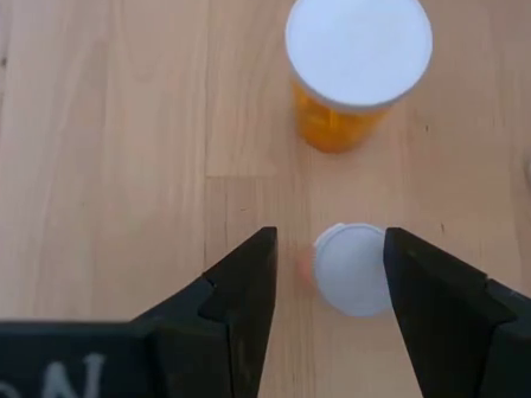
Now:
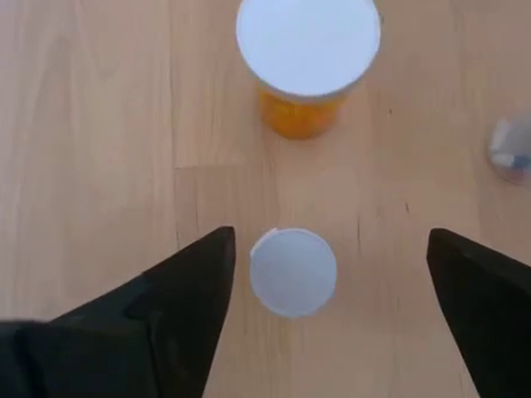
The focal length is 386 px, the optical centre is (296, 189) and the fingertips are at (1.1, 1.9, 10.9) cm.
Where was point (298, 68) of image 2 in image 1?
[346, 76]
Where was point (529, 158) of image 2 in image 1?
out of view
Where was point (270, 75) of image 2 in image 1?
[318, 83]
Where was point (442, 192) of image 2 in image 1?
[479, 212]
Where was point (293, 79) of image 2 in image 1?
[343, 88]
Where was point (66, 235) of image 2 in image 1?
[94, 239]
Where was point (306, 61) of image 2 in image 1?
[355, 69]
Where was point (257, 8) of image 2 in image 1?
[308, 16]
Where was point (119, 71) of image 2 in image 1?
[155, 77]
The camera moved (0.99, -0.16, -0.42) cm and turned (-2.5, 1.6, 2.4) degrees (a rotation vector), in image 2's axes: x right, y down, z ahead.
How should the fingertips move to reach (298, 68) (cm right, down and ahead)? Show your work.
In image 1: (346, 76)
Lens distortion: small
Corrected for the turn = (346, 76) rotated by (2.5, -1.6, -2.4) degrees = (331, 56)
Shift in x = 331 - 298 = 33 px
Pixels from centre = 331 - 296 = 35 px
Depth = (focal length × move right - pixels from centre × move ahead) / shift = (386 × 0.99 - 35 × (-0.42)) / 33 = (382.14 - (-14.7)) / 33 = 396.84 / 33 = 12.0 cm
Right of the camera = (x - centre x) × depth / focal length = (298 - 296) × 12.0 / 386 = 0.1 cm
Down from the camera = (y - centre y) × depth / focal length = (68 - 189) × 12.0 / 386 = -3.8 cm
Offset = (right, down, depth) - fingertips = (0.1, -3.8, 12.0) - (1.1, 1.9, 10.9) = (-1.0, -5.7, 1.1) cm
Between the fingers? no
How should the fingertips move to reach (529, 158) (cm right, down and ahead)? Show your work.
In image 1: out of view, so can't triangulate
Estimated depth ≈ 16.9 cm
Right of the camera = (x - centre x) × depth / focal length = (529 - 296) × 16.9 / 386 = 10.2 cm
Down from the camera = (y - centre y) × depth / focal length = (158 - 189) × 16.9 / 386 = -1.4 cm
Offset = (right, down, depth) - fingertips = (10.2, -1.4, 16.9) - (1.1, 1.9, 10.9) = (9.1, -3.3, 6.0) cm
Between the fingers? no
